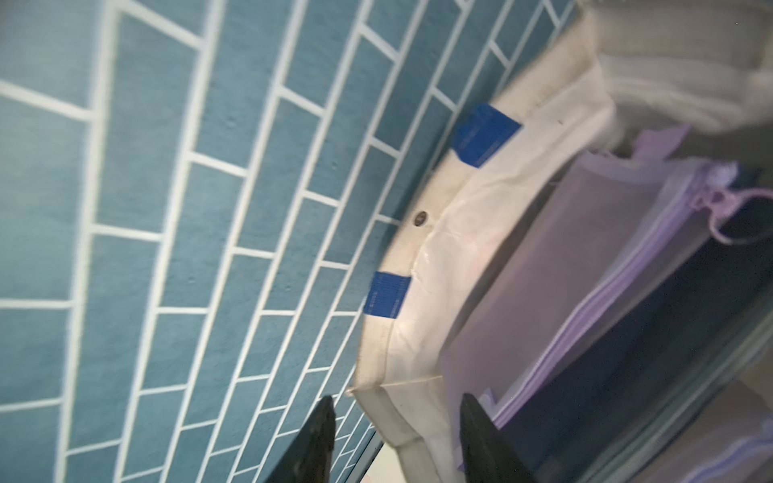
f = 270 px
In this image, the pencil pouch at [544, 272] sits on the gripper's right.
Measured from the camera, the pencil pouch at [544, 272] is 0.21 m away.
